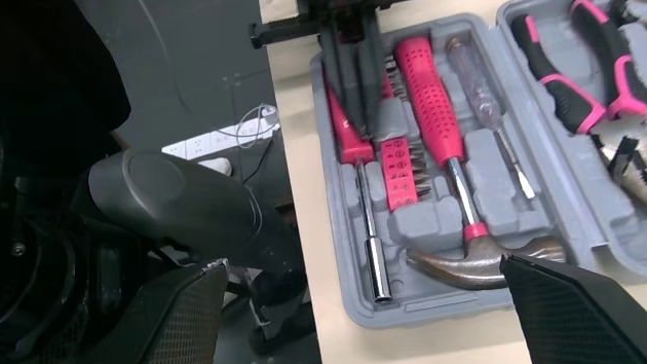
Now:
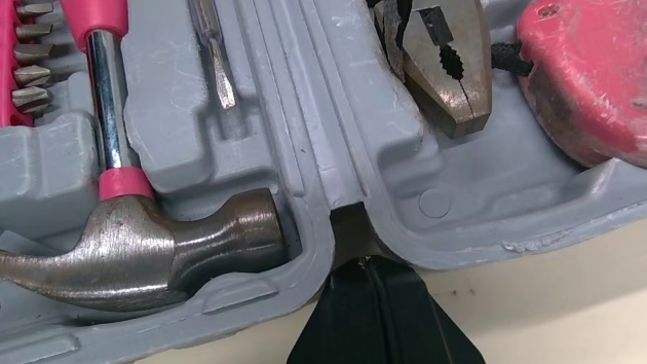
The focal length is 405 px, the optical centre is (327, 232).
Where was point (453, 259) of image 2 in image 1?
out of view
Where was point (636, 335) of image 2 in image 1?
out of view
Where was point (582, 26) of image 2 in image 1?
out of view
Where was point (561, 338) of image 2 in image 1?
out of view
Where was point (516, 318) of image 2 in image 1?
out of view
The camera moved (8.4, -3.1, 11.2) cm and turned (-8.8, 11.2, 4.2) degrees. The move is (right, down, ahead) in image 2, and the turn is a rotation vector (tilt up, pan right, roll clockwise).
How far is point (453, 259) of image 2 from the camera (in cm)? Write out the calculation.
Same point in image 1: out of view, so can't triangulate
Depth ≈ 8.7 cm
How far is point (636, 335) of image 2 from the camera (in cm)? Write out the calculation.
Same point in image 1: out of view, so can't triangulate
Depth ≈ 10.8 cm
